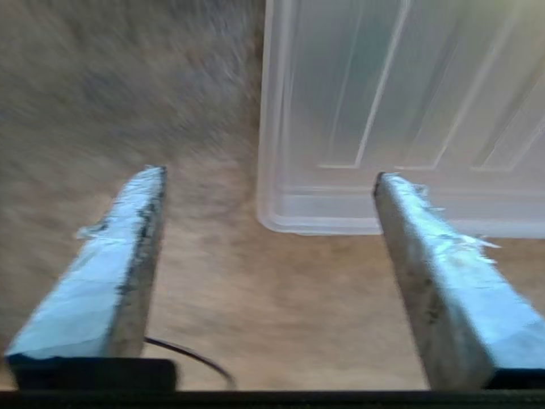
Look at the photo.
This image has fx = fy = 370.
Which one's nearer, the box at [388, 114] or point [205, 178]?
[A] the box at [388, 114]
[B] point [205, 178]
[A]
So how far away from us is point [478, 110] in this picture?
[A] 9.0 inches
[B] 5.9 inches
[A]
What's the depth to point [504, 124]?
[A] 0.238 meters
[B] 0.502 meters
[A]
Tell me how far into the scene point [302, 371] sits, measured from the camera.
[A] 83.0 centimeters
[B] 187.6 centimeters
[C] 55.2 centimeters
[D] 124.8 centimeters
[C]
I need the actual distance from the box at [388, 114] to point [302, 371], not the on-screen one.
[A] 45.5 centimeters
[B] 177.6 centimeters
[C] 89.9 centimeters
[A]
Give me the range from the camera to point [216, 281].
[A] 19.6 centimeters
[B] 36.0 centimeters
[B]
